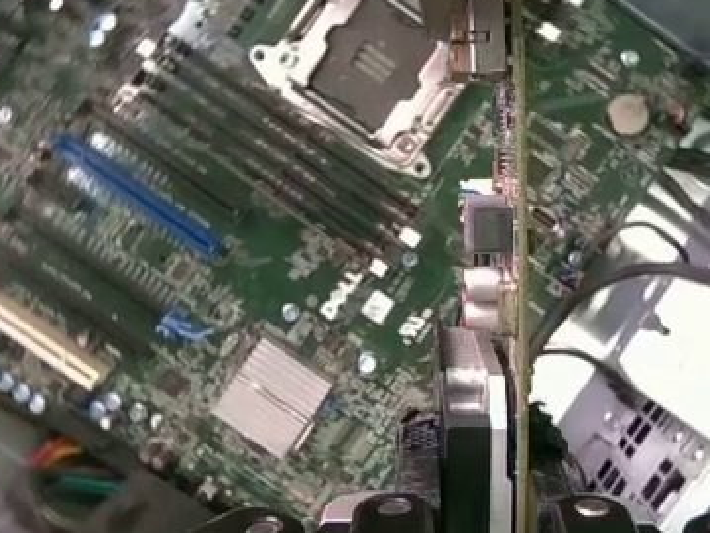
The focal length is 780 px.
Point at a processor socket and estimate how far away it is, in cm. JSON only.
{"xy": [356, 63], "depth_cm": 37.0}
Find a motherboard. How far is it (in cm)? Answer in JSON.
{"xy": [187, 235], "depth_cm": 36.2}
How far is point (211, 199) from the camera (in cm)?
36.3
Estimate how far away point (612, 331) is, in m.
0.39
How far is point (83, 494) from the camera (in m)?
0.34
